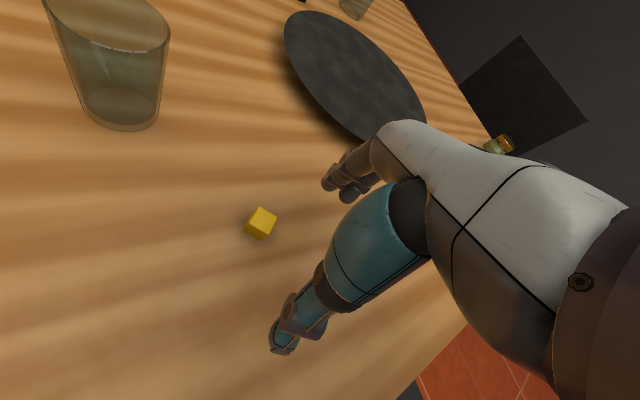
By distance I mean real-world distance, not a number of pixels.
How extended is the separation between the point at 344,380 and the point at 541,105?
1.185 m

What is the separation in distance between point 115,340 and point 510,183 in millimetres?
233

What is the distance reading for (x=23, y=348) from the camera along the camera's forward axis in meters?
0.146

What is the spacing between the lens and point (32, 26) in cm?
22.4

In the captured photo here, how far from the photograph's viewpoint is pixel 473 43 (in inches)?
135.65

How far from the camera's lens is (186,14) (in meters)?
0.331

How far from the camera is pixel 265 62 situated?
1.225 ft

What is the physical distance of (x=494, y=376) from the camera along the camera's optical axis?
55.72 inches

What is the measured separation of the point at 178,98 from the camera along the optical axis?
270mm

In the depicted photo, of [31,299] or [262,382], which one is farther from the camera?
[262,382]

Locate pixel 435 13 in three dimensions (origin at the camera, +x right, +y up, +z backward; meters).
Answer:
(1.729, 2.792, -3.770)

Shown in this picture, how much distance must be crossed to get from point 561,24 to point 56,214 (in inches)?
170.13

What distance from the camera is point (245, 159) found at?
0.923 feet

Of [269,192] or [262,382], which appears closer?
[262,382]

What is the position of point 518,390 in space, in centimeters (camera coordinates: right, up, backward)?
(115.8, -111.2, -146.9)

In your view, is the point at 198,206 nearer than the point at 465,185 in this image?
No

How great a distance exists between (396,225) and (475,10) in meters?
4.636

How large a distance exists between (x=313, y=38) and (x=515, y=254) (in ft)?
1.504

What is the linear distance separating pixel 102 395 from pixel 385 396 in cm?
23.0

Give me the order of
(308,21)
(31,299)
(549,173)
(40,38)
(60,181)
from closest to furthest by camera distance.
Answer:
1. (549,173)
2. (31,299)
3. (60,181)
4. (40,38)
5. (308,21)

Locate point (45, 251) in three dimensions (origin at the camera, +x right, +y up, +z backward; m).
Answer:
(-0.183, -0.034, -0.167)

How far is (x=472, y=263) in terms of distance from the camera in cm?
6.8

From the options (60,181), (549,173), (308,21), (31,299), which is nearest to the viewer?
(549,173)
